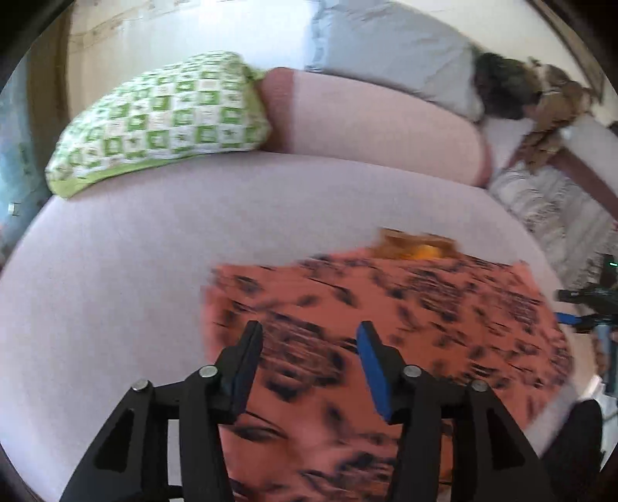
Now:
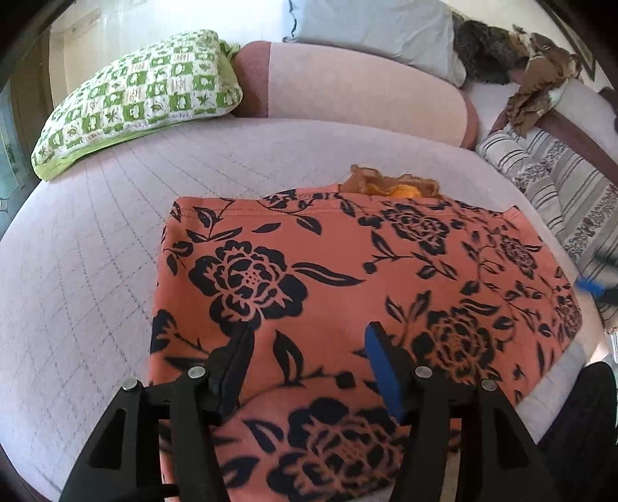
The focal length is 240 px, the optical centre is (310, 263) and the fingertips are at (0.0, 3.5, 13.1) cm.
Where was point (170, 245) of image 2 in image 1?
[217, 318]
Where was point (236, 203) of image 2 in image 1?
[276, 272]
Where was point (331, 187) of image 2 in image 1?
[360, 250]
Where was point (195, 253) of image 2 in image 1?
[241, 326]
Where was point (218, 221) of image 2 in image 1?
[259, 291]
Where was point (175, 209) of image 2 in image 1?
[218, 278]
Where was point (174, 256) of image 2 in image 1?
[221, 329]
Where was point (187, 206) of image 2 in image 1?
[230, 275]
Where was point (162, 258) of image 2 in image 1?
[211, 329]
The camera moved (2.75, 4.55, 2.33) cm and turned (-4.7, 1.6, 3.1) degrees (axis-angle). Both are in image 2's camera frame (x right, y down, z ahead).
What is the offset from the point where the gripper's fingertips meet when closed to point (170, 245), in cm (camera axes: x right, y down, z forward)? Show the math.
Match in image 1: (217, 318)
Lens distortion: too large to triangulate
Depth by eye ≈ 16.1 cm
Right of the camera ≈ -10.7 cm
Down from the camera ≈ -1.4 cm
Offset = (right, down, depth) - fingertips = (-10.7, -1.4, 16.1) - (0.0, 3.5, 13.1) = (-10.7, -4.9, 3.0) cm
Is that point where the fingertips would close? no
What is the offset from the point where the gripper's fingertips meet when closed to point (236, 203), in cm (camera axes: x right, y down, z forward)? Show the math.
Match in image 1: (276, 272)
Lens distortion: too large to triangulate
Depth by eye ≈ 21.2 cm
Right of the camera ≈ -6.8 cm
Down from the camera ≈ -5.6 cm
Offset = (right, down, depth) - fingertips = (-6.8, -5.6, 21.2) - (0.0, 3.5, 13.1) = (-6.8, -9.1, 8.1) cm
Is that point where the fingertips would close? no
